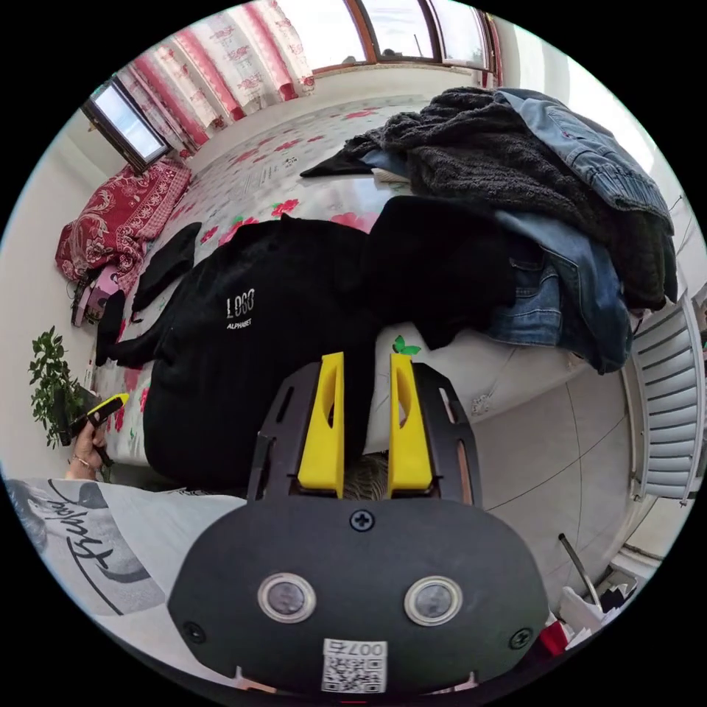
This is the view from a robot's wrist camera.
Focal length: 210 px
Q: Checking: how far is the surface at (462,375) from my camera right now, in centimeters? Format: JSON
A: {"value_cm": 27.3}
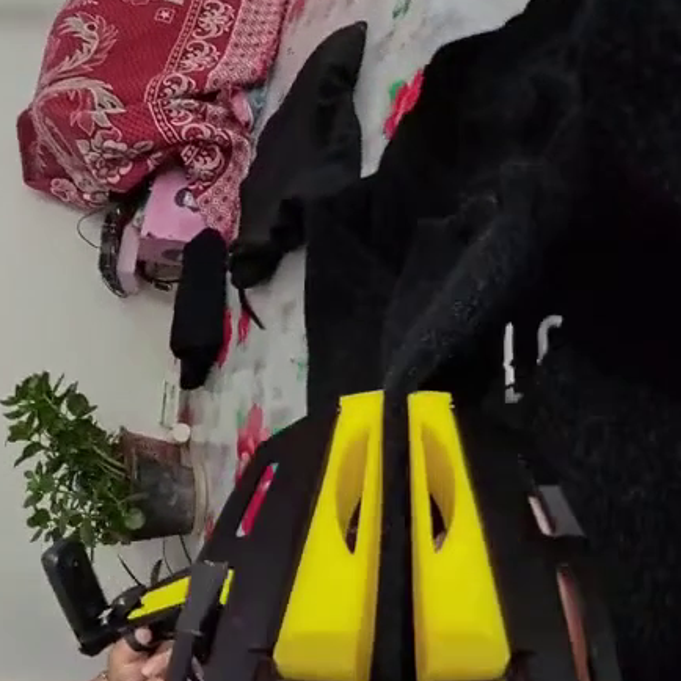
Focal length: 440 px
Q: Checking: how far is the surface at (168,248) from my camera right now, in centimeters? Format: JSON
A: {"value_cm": 109.1}
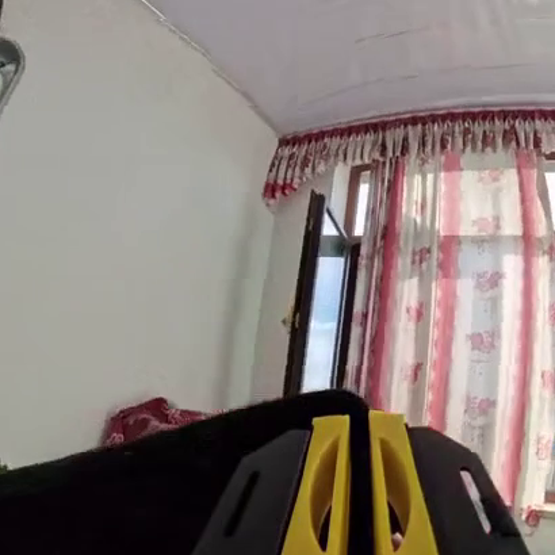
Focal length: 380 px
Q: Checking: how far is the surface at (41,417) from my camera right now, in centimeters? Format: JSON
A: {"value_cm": 140.0}
